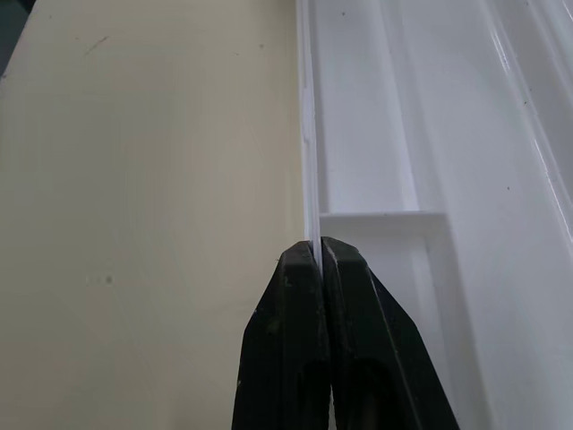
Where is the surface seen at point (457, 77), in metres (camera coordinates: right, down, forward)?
(0.069, -0.056, 0.137)

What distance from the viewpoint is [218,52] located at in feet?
0.526

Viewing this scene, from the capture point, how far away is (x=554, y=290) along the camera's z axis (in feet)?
0.354

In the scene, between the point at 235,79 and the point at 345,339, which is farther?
the point at 235,79

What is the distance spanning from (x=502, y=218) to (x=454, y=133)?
3.5 centimetres

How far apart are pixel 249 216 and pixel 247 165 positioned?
2.2 centimetres

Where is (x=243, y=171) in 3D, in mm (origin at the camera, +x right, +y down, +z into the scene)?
(-15, -18, 134)

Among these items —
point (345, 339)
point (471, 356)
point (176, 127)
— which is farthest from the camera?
point (176, 127)

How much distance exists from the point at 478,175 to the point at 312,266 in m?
0.082

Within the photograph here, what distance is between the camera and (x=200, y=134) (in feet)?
0.469

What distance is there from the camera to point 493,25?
0.145 m

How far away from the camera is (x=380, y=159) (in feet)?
0.440

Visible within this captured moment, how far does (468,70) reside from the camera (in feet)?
0.455

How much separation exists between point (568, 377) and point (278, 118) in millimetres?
127

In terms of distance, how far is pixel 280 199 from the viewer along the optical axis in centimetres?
12.8

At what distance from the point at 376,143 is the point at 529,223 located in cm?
6.0

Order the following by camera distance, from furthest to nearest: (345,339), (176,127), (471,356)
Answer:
(176,127)
(471,356)
(345,339)

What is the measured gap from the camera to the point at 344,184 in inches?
5.06

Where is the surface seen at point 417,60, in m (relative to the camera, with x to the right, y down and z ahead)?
(0.056, -0.066, 0.144)

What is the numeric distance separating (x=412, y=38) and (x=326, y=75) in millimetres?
43

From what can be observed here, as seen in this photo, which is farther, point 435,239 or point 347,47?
point 347,47

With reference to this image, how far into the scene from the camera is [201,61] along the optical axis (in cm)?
15.9

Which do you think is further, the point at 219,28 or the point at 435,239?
the point at 219,28
